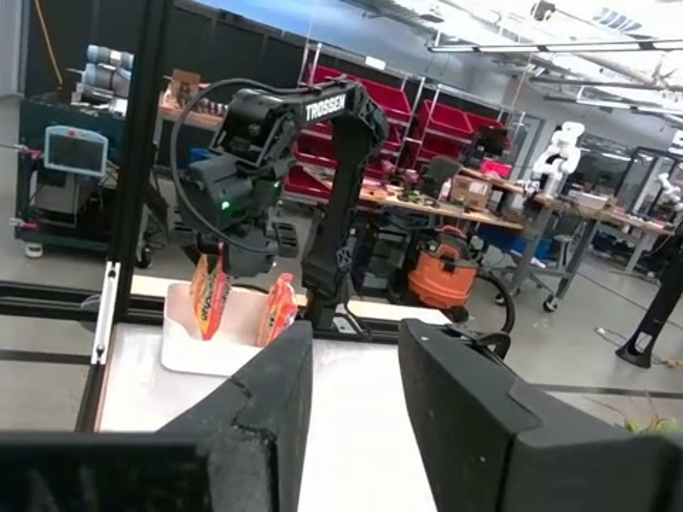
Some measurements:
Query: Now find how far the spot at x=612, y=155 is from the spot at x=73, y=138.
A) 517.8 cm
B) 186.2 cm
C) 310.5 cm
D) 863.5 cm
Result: A
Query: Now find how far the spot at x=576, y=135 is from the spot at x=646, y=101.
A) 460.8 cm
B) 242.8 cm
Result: B
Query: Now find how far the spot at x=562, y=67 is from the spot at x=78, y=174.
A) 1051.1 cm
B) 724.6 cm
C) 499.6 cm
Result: C
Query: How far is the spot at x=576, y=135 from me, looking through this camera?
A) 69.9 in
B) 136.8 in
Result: B
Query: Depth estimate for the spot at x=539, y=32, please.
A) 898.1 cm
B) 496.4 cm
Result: B
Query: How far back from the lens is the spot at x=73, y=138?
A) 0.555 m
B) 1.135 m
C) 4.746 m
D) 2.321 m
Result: D
